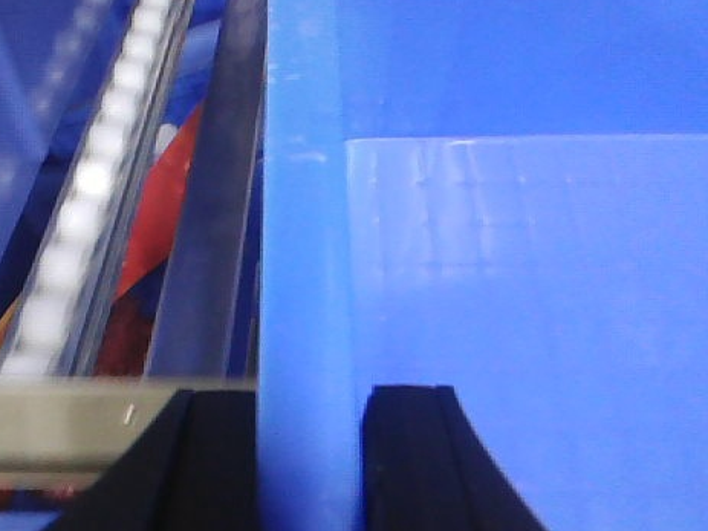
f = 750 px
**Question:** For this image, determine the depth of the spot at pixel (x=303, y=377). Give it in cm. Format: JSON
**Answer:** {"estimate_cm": 10.9}

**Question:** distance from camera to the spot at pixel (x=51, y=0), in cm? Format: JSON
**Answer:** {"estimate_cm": 45.0}

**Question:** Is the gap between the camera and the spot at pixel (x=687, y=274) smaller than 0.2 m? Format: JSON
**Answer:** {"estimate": false}

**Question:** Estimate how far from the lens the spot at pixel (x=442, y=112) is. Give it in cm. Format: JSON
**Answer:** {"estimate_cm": 32.3}

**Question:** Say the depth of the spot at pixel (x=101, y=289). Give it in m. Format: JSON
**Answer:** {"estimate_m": 0.413}

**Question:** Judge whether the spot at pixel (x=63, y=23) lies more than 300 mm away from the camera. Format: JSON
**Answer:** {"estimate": true}

